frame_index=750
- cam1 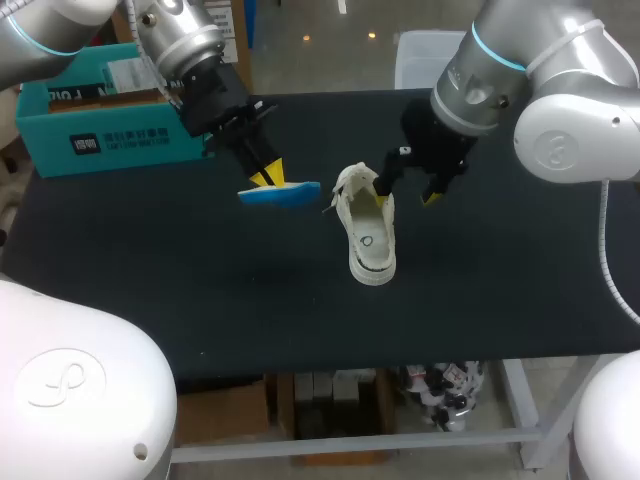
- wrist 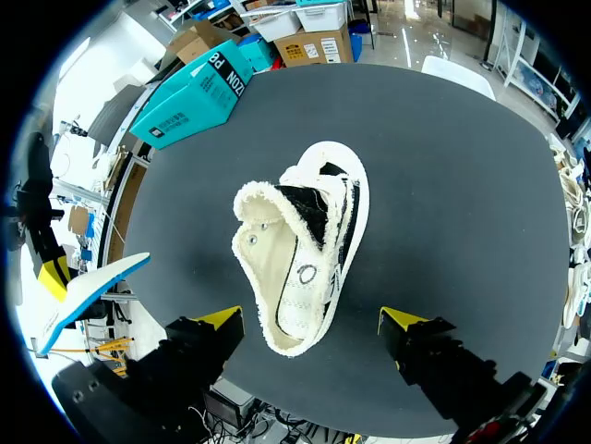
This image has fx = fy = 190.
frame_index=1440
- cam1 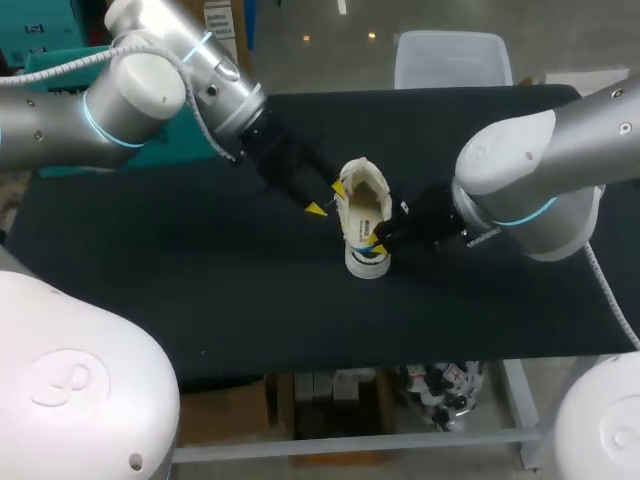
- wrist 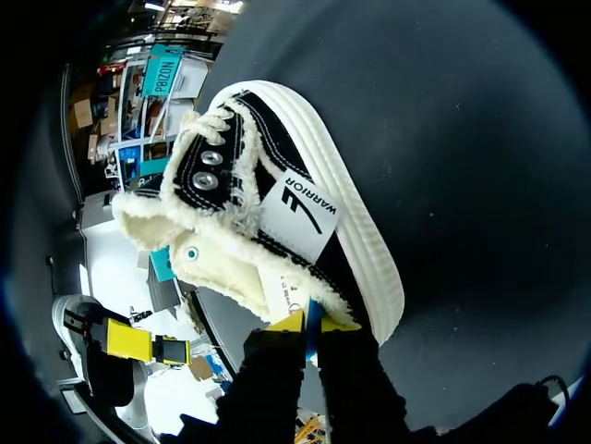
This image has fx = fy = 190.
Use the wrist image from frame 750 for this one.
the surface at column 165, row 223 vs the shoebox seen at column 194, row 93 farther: The surface at column 165, row 223.
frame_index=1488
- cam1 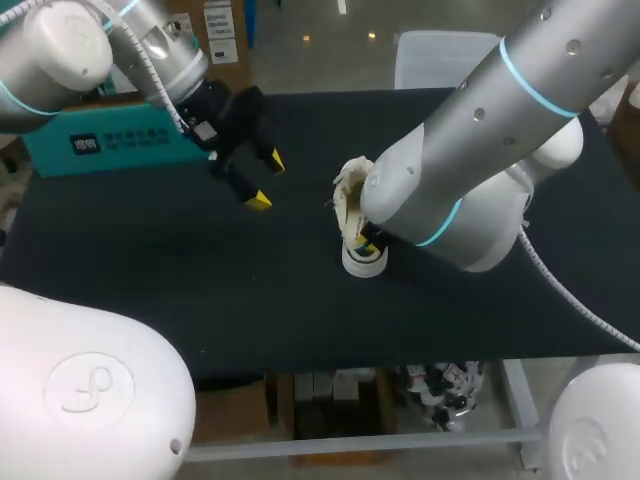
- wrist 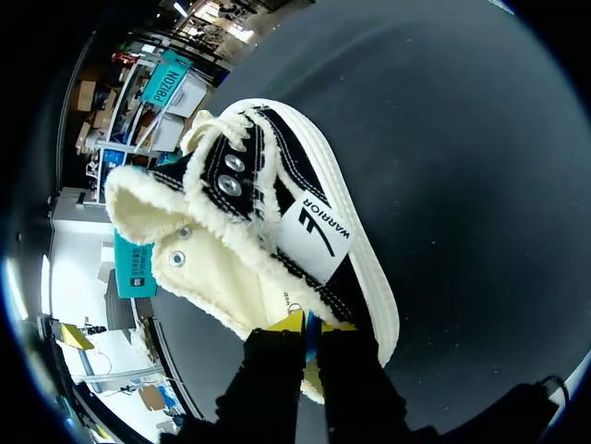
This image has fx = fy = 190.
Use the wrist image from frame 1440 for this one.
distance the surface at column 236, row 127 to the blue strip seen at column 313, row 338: 12.9 cm.
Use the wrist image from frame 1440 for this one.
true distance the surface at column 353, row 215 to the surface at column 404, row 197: 3.2 cm.
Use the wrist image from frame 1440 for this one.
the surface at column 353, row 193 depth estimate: 11.1 cm.
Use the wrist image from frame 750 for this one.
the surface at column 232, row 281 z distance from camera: 27.7 cm.
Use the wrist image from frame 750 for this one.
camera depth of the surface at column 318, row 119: 29.7 cm.
